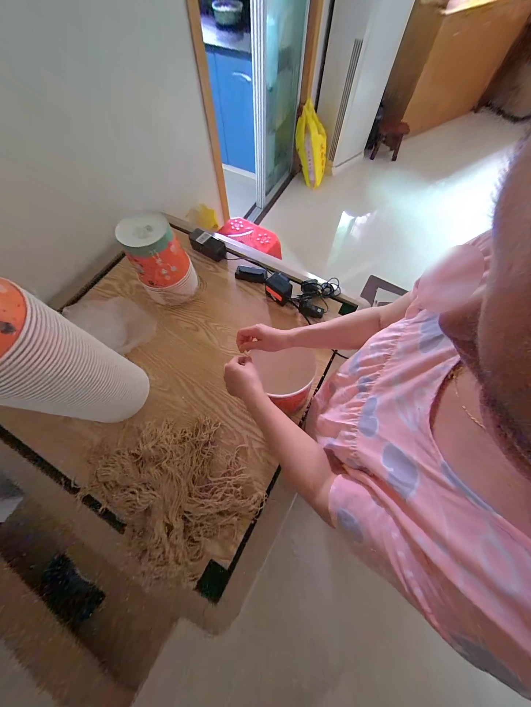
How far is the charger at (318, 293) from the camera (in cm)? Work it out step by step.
Edge pixels: (291, 298), (335, 298)
Real size ≈ 14.0 cm
Apparent size = 335 - 291 = 44 px
Focal length ≈ 230 px
Depth = focal length · real size / apparent size = 230 · 14.0 / 44 = 73.2 cm
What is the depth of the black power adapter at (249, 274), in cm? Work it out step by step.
Edge pixels: (234, 272), (267, 276)
Real size ≈ 11.2 cm
Apparent size = √((267 - 234)² + (276 - 272)²) = 33 px
Depth = focal length · real size / apparent size = 230 · 11.2 / 33 = 78.1 cm
